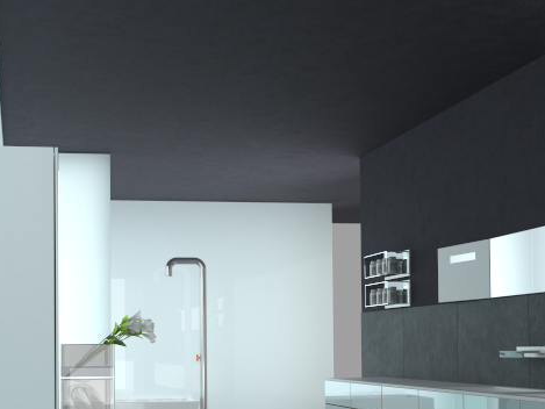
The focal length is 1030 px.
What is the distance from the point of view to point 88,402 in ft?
36.5

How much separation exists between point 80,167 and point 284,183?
362 centimetres

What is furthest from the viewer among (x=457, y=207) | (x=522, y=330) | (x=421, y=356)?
(x=421, y=356)

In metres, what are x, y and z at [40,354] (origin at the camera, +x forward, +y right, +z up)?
(5.59, -1.29, -0.83)

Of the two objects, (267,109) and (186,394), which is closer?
(267,109)

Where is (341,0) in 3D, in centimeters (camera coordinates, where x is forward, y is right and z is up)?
(725, 45, 137)

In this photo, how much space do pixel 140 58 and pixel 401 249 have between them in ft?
14.4

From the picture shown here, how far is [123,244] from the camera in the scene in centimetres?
1610

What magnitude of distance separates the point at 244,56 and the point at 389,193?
4.03 meters

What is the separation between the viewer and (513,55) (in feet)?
28.6

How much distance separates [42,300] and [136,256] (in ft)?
34.5

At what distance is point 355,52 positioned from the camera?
8.51 metres

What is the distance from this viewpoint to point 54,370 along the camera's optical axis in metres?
5.60

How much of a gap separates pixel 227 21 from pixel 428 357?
4.69 meters

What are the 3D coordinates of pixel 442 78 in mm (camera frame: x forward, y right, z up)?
(9385, 1474, 1089)

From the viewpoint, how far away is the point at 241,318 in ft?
53.8

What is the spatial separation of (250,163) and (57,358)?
25.8ft

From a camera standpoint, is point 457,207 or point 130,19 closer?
point 130,19

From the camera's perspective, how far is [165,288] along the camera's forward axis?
16156mm

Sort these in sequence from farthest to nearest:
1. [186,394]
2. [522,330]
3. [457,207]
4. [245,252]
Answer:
[245,252], [186,394], [457,207], [522,330]

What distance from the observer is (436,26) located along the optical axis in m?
7.89

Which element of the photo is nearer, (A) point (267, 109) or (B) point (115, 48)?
(B) point (115, 48)

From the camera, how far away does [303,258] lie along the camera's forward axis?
1677 cm
